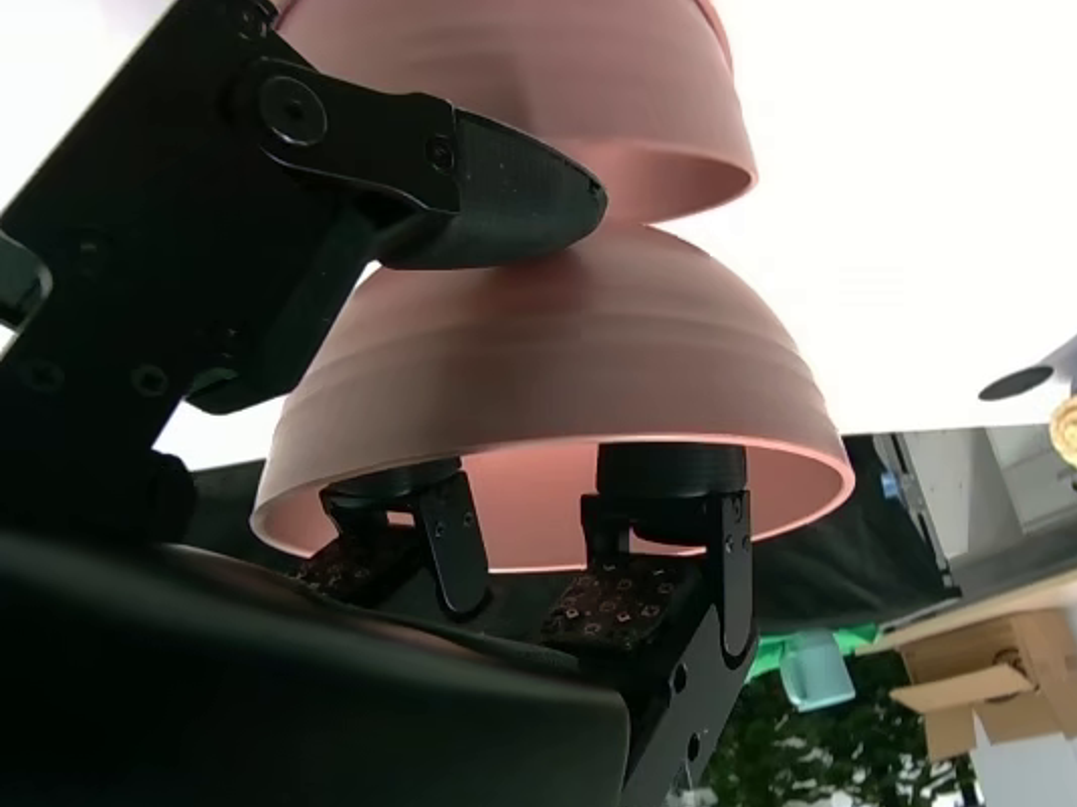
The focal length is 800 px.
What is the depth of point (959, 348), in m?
0.538
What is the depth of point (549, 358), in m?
0.116
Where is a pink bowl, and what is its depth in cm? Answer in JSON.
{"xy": [620, 339], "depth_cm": 11.9}
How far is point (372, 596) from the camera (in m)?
0.126
